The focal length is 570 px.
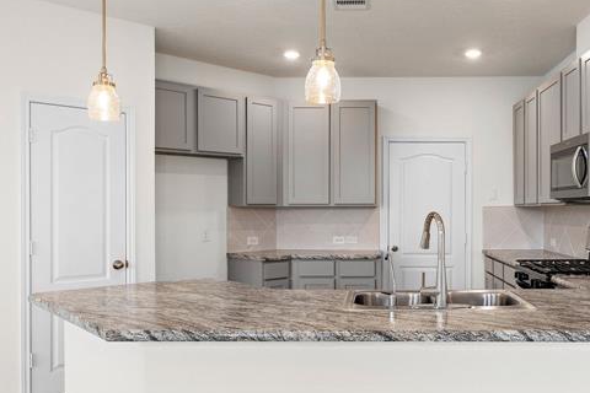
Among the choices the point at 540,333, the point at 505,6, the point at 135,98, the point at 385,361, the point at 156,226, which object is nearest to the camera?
the point at 540,333

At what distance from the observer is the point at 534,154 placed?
426 cm

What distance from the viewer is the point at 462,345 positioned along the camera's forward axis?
1.86 m

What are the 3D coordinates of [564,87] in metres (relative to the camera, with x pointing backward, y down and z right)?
(-3.58, -0.72, 1.80)

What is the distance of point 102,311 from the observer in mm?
2197

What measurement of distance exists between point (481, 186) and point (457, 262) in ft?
2.52

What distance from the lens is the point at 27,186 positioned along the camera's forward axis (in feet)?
12.4

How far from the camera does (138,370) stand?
2095mm

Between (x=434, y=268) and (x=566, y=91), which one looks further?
(x=434, y=268)

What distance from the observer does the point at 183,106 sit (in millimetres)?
4746

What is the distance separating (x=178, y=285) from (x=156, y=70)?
100 inches

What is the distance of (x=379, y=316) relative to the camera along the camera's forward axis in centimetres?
192

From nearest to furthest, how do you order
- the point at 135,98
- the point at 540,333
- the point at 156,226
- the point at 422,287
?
the point at 540,333
the point at 422,287
the point at 135,98
the point at 156,226

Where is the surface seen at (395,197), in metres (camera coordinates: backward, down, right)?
(-5.40, 0.01, 0.99)

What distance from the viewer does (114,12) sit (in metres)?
3.94

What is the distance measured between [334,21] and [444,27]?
777 millimetres

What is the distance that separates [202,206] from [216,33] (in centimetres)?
158

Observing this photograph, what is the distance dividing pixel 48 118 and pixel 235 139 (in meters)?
1.57

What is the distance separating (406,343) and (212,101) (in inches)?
136

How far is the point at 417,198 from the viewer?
17.6 ft

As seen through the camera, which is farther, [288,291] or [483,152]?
[483,152]

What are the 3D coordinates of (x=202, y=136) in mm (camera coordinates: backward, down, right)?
(-4840, -484, -730)

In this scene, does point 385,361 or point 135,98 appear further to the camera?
point 135,98
